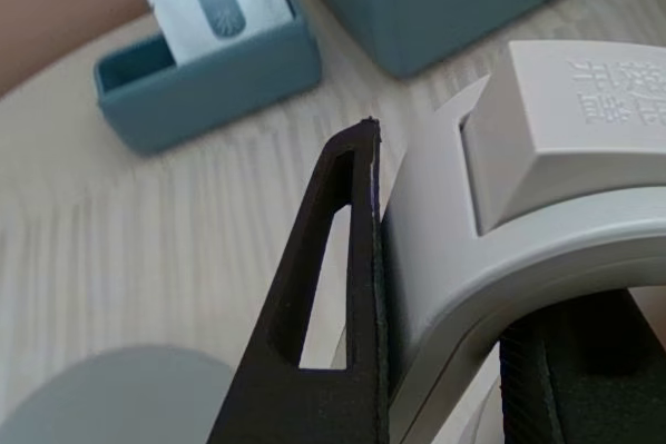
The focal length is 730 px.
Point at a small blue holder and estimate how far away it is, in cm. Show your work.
Location: (205, 70)
Edges: (104, 115), (311, 29)
Size in the image = √((311 - 104)² + (115 - 29)²) = 224 px
Real size ≈ 11.9 cm
Depth = focal length × real size / size in the image = 730 × 11.9 / 224 = 38.8 cm
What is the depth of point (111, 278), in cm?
37.4
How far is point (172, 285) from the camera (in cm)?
36.7
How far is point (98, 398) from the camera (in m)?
0.330
